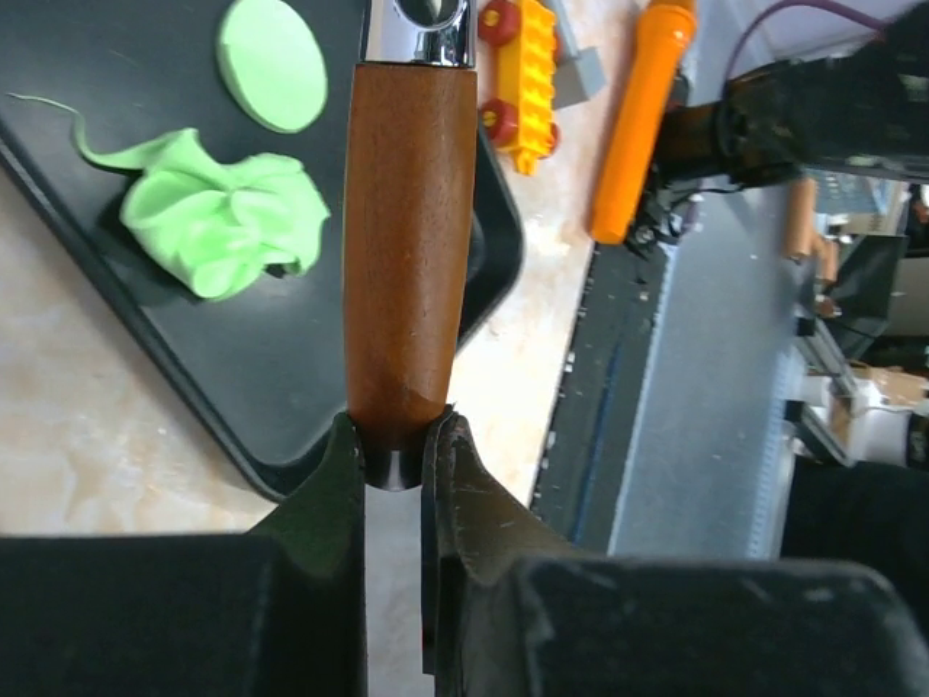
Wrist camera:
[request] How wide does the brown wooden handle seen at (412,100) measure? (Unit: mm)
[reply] 24 millimetres
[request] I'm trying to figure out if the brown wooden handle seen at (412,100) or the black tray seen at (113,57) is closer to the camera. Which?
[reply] The brown wooden handle
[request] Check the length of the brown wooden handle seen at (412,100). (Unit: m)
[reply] 0.075 metres
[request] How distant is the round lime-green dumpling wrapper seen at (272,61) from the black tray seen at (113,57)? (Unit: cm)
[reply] 7.3 centimetres
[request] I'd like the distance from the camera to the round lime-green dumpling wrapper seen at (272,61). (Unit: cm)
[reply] 29.8 centimetres
